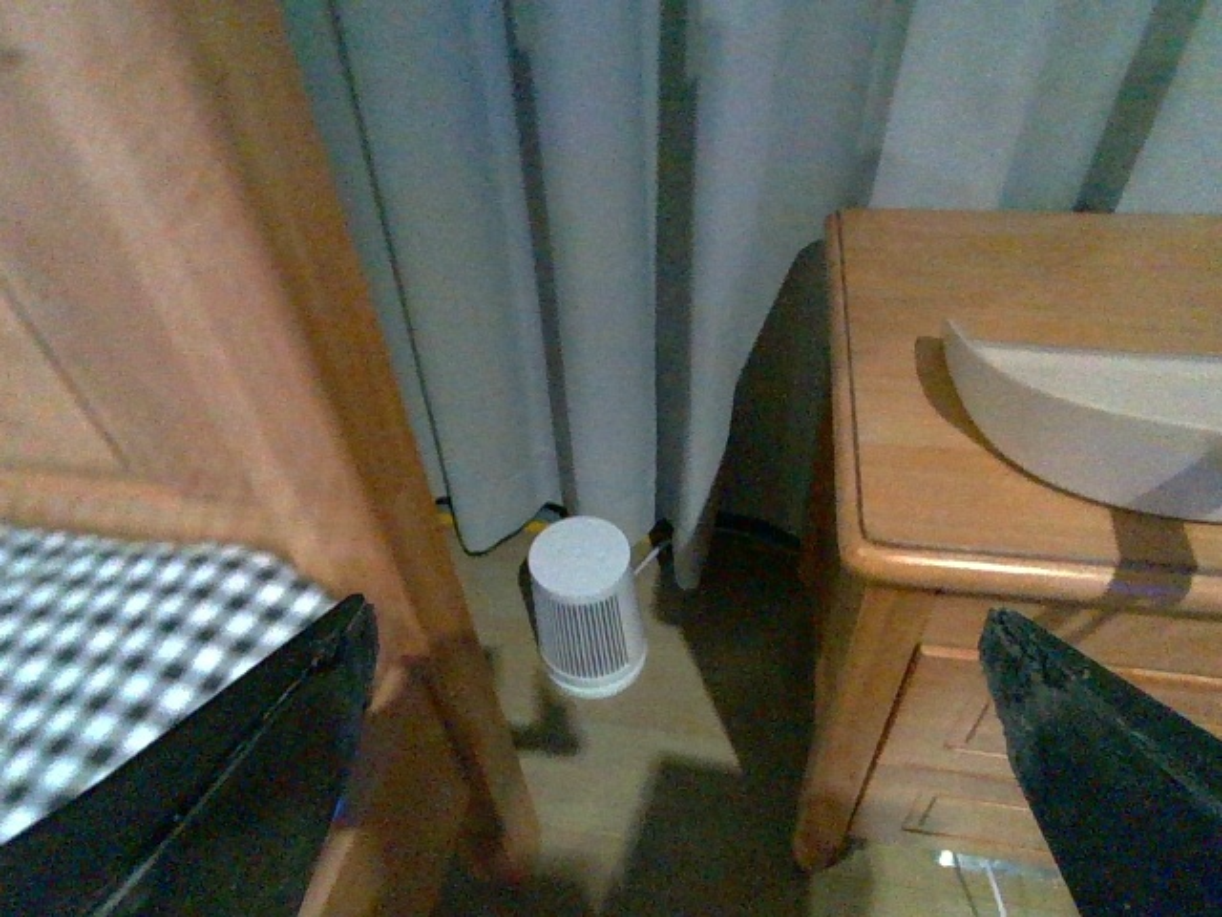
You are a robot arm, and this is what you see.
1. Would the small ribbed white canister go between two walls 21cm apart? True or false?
True.
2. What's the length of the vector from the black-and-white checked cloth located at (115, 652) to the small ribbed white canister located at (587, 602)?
Approximately 47cm.
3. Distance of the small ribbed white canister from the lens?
Approximately 79cm.
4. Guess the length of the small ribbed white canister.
Approximately 22cm.
